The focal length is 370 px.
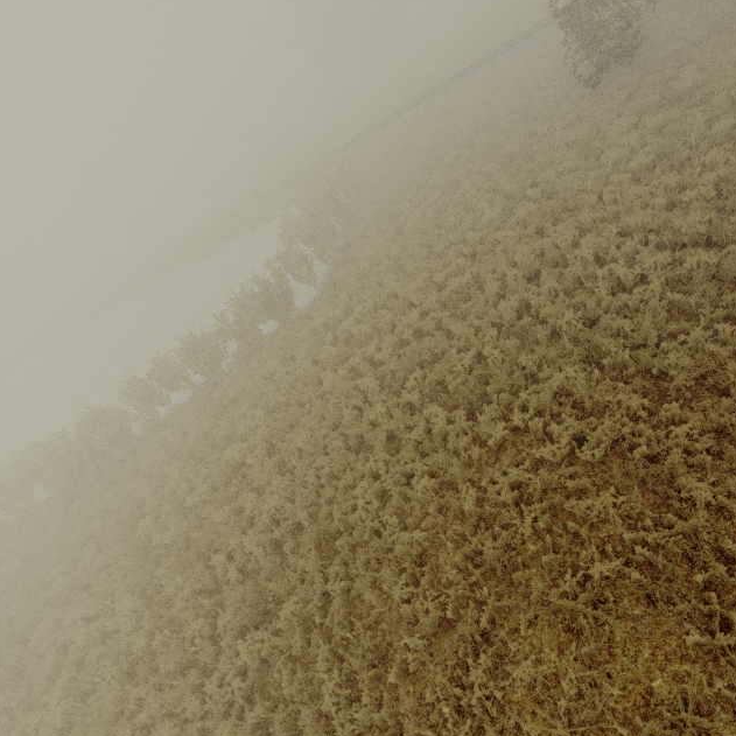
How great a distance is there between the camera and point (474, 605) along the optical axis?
6.04m

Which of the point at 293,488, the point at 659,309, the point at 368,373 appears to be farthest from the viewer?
the point at 368,373

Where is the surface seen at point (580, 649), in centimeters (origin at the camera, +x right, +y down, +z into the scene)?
(296, 393, 521)

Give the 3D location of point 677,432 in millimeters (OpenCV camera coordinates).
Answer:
(5014, 1041, 6036)

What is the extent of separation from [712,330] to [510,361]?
3.51 meters

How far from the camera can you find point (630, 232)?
9.65 metres

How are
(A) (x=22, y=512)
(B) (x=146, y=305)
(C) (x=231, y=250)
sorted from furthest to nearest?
(B) (x=146, y=305), (C) (x=231, y=250), (A) (x=22, y=512)

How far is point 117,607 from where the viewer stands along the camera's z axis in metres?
10.1

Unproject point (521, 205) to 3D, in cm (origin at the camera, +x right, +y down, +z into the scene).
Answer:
(500, -526, 1207)

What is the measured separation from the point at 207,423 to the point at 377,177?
17.5 metres

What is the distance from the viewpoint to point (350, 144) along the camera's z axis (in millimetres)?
30907

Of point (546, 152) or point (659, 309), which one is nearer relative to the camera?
point (659, 309)

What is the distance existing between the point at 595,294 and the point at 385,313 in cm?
611

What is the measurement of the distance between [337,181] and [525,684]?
24160 millimetres

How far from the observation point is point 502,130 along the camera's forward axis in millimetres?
17388

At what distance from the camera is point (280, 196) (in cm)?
2980

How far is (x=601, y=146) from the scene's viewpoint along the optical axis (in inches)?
507

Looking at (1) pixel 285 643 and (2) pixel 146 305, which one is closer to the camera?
(1) pixel 285 643

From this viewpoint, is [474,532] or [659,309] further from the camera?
[659,309]
